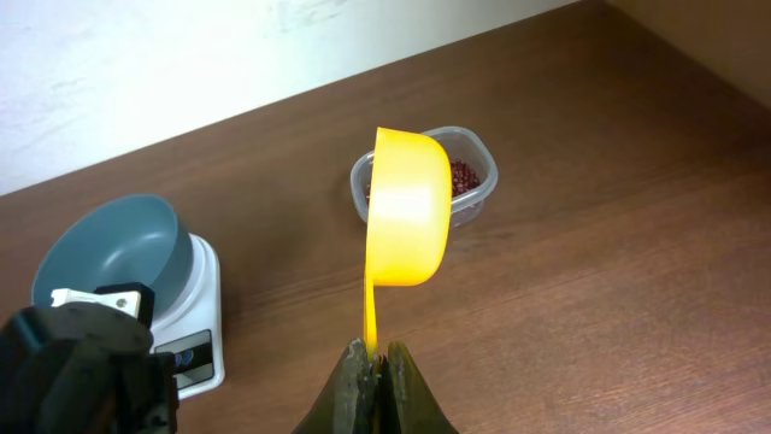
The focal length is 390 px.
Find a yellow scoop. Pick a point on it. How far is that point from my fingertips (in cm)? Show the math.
Where the fingertips would meet: at (381, 360), depth ≈ 9.5 cm
Yellow scoop: at (411, 192), depth ≈ 12.5 cm
Forward = object depth − fingertip depth = 12.5 − 9.5 = 3.0 cm
Right of the fingertips ≈ 1.0 cm
Down from the fingertips ≈ -4.3 cm
Distance = √(forward² + right² + down²) = √(3.0² + 1.0² + (-4.3)²) = 5.3 cm
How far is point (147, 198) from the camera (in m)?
0.468
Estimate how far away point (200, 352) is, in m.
0.427
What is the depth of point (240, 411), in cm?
40.0
